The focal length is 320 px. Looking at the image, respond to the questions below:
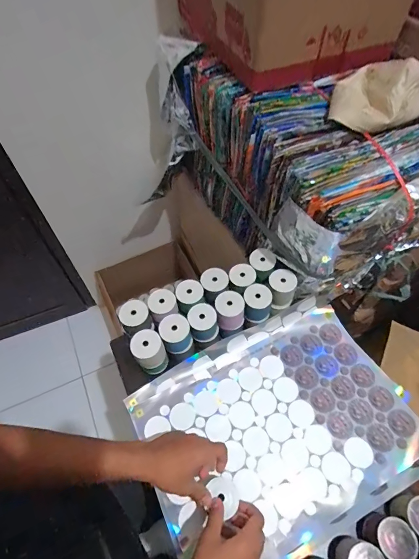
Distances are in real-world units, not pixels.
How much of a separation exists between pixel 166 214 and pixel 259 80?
0.748 m

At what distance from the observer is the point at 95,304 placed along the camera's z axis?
5.174 feet

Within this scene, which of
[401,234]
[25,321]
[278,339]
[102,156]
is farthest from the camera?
[25,321]

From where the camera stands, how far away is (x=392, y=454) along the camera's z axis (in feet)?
1.931

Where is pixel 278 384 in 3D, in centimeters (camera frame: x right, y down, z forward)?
(14.3, 21.6, 66.7)

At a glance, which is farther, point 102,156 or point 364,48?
point 102,156

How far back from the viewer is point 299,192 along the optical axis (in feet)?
1.712

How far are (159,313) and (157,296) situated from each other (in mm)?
34

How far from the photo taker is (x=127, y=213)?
123.9cm

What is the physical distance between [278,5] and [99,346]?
1413 mm

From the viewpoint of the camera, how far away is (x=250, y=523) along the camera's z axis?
0.467 m

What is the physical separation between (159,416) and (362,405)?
0.402 m

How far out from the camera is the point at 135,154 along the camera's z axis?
4.379ft

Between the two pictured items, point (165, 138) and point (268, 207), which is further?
point (165, 138)

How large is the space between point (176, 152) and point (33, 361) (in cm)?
119.9

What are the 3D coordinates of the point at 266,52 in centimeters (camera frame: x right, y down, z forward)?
(10.1, -39.8, 56.8)

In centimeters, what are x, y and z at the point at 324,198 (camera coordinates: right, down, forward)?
(18.0, -12.7, 50.9)

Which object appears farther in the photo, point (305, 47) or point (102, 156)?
point (102, 156)

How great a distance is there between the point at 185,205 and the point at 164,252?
275mm

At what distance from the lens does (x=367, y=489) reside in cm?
56.3

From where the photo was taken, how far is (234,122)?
643 mm

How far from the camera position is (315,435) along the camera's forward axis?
0.611m

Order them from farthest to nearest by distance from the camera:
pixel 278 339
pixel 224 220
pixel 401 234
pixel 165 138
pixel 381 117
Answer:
1. pixel 165 138
2. pixel 224 220
3. pixel 278 339
4. pixel 401 234
5. pixel 381 117
